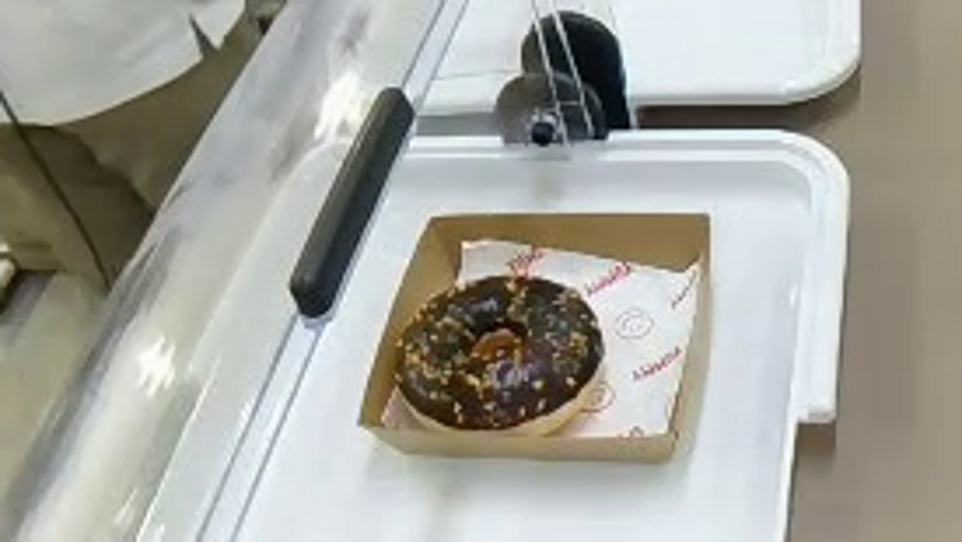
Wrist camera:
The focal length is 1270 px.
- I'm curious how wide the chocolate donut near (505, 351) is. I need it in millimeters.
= 90
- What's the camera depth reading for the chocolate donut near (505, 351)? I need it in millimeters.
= 554
